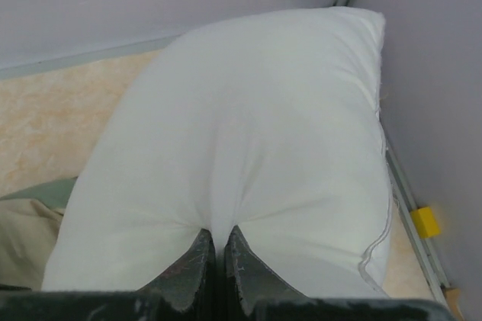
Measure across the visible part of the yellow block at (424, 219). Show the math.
Physical size ~ 5.4 cm
Endpoints: (419, 207), (431, 237)
Size in the image = sqrt((431 - 419)**2 + (237 - 207)**2) = 32 px
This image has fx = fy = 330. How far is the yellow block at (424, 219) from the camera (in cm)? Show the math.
Depth = focal length * physical size / size in the image = 330 * 5.4 / 32 = 55.7 cm
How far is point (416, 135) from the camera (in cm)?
56.8
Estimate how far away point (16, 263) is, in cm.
44.6
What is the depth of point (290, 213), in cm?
17.3
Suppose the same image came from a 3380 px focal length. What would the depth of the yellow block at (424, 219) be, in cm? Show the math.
Depth = focal length * physical size / size in the image = 3380 * 5.4 / 32 = 570.4 cm
